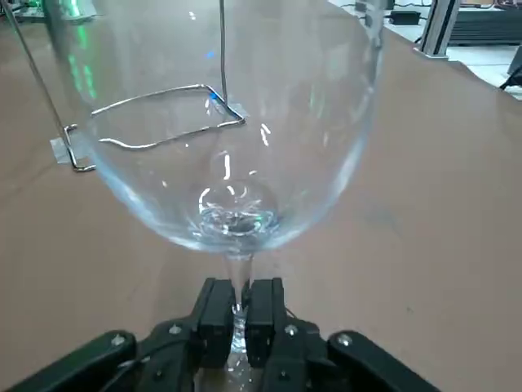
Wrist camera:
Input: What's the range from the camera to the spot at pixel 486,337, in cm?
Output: 18.2 cm
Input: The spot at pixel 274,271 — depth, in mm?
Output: 220 mm
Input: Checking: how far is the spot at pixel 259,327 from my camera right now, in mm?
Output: 111 mm
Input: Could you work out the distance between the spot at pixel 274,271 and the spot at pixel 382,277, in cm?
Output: 7.5 cm
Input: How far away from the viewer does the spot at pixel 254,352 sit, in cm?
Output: 11.6 cm
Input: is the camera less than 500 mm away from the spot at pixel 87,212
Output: yes
